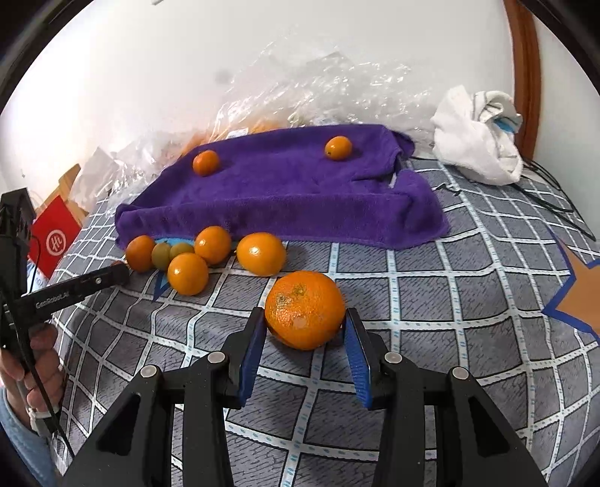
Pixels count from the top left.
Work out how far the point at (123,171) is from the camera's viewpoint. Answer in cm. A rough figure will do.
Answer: 36
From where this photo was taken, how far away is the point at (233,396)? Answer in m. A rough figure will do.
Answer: 0.06
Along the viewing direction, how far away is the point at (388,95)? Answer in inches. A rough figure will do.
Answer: 13
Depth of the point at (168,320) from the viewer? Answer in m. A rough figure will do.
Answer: 0.15
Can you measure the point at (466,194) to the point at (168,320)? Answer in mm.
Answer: 297
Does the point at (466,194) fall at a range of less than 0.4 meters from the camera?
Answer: Yes
